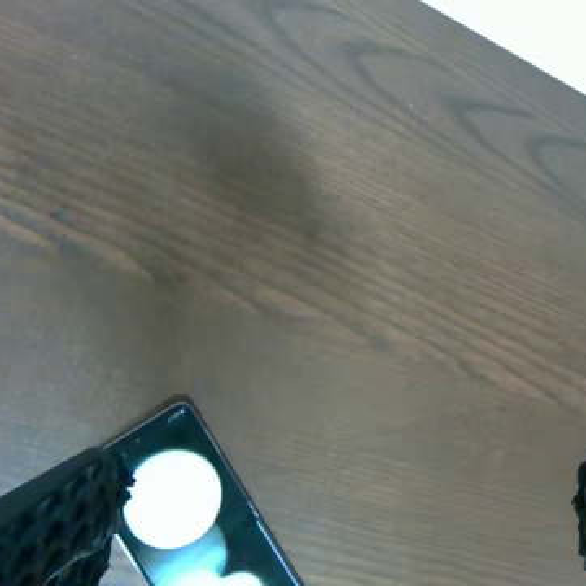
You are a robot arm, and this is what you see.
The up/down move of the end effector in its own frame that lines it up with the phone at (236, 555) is 21.6 cm down.
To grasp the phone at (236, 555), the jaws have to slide left.
